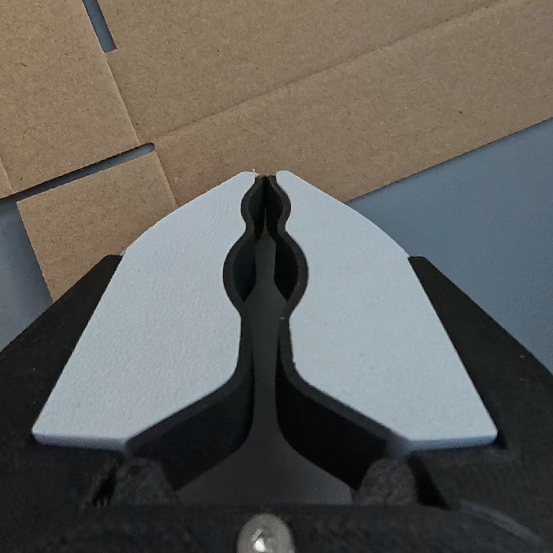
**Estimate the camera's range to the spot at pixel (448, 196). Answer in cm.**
14.7 cm

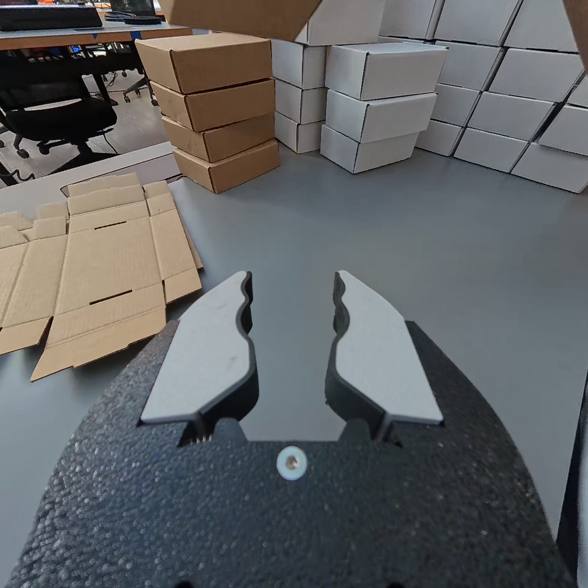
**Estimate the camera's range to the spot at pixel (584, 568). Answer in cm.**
14.7 cm

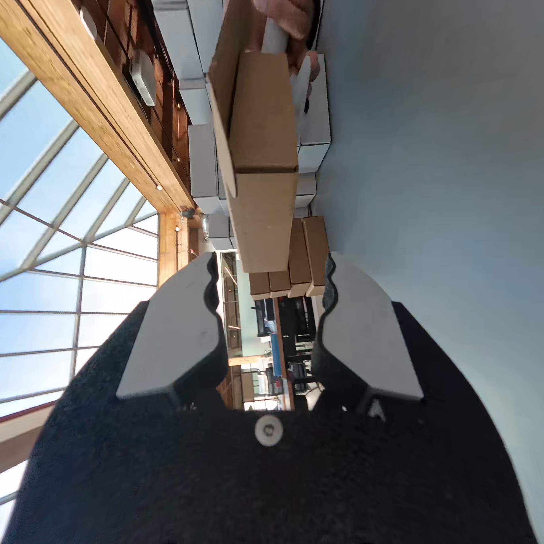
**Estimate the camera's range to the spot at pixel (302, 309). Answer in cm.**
243.4 cm

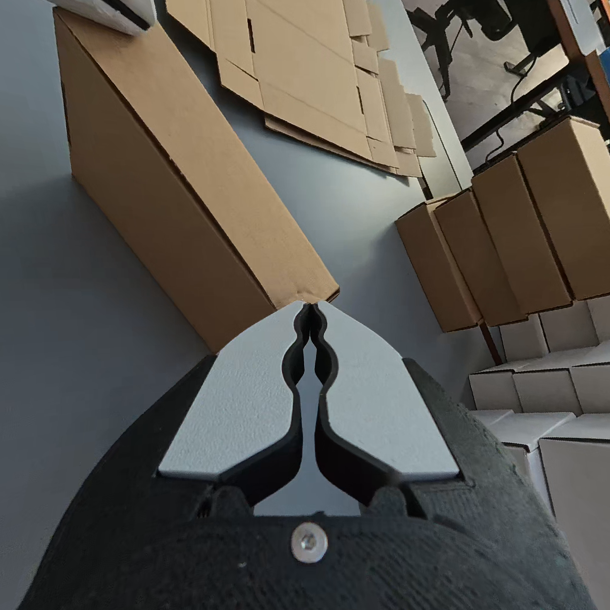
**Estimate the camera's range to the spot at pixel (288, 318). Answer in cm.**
11.4 cm

